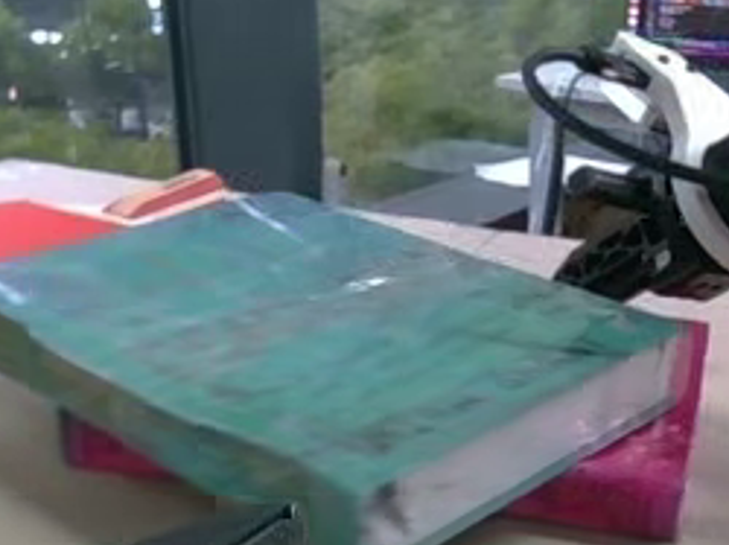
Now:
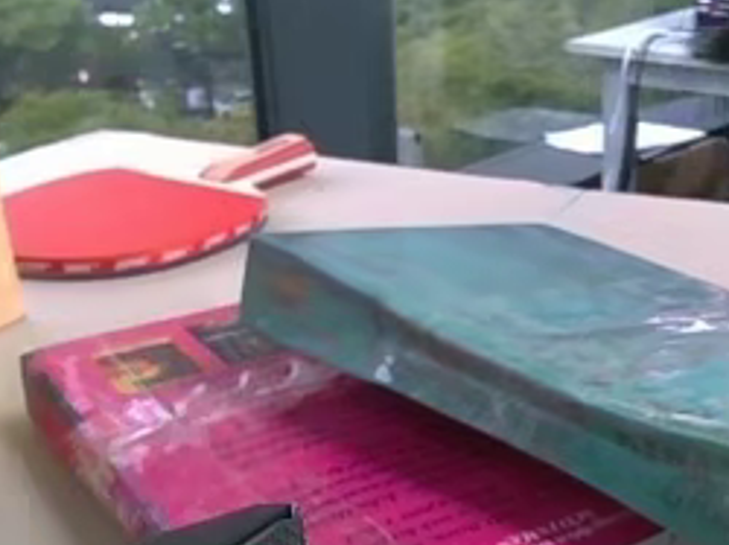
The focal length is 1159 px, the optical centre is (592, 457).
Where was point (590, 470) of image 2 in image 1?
moved
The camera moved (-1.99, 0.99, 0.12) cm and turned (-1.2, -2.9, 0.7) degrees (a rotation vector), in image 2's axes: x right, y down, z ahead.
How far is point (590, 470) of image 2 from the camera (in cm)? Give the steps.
Match in image 1: it moved, so can't triangulate
Depth: about 31.4 cm
